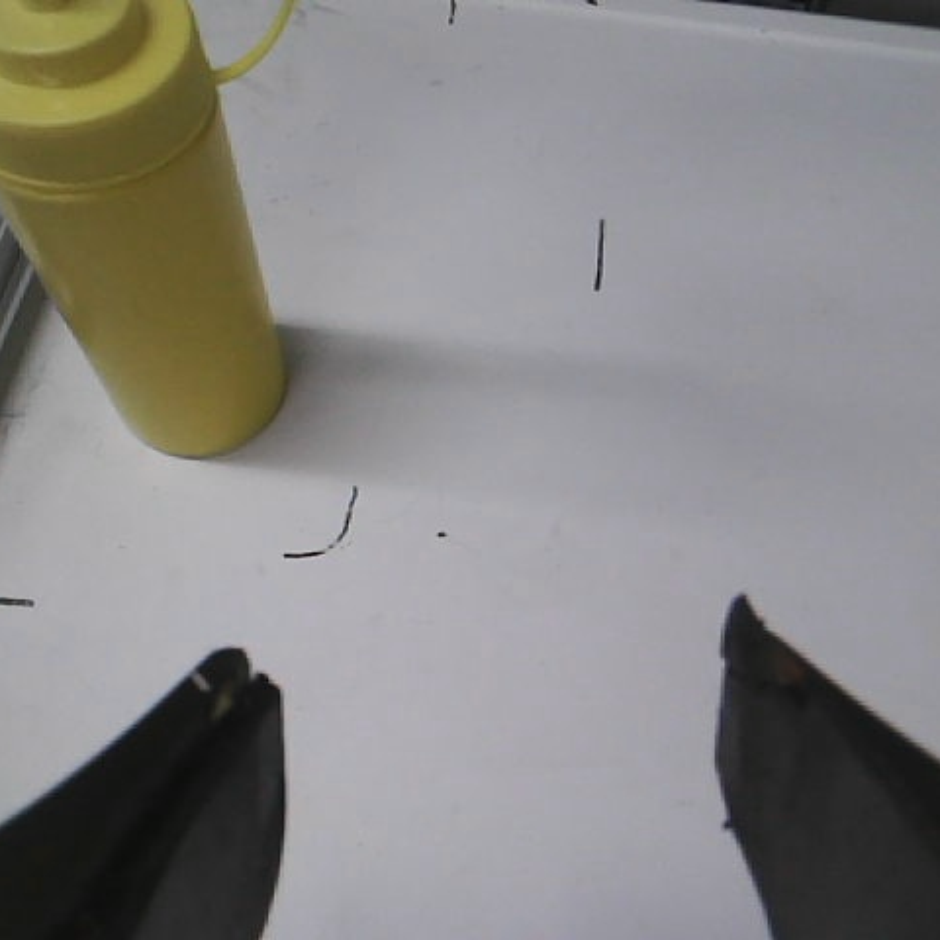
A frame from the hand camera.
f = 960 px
Q1. Need to know: does aligning with the bottle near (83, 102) require a leftward move of the jaws?
(a) Yes
(b) No
A1. (a)

Q2. Quick one: in the hand's frame, is the bottle up or down from the tool line, and how far?
(a) up 6.7 centimetres
(b) down 6.7 centimetres
A2. (a)

Q3. how far till the fingertips are even with the bottle
(a) 13.3 centimetres
(b) 7.1 centimetres
(c) 25.0 centimetres
(d) 46.9 centimetres
A3. (a)

